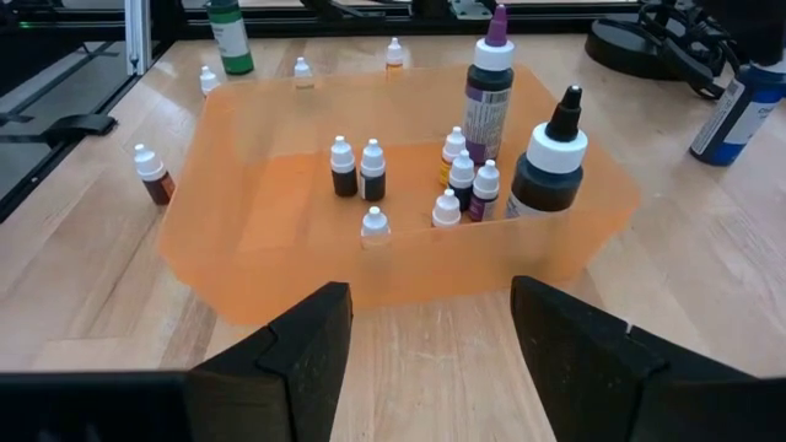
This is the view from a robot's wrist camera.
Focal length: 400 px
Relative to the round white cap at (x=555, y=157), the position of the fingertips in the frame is lower.
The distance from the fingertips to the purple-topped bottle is 21.7 cm.
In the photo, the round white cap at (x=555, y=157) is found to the right of the gripper.
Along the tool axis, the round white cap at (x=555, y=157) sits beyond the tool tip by 9.5 cm.
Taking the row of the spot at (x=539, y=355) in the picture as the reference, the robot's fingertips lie above it.
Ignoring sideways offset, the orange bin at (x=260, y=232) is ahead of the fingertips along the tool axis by 16.7 cm.
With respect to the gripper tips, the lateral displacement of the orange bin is 10.6 cm to the left.
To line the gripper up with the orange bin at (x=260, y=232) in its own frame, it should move 10.6 cm to the left and 5.0 cm down.
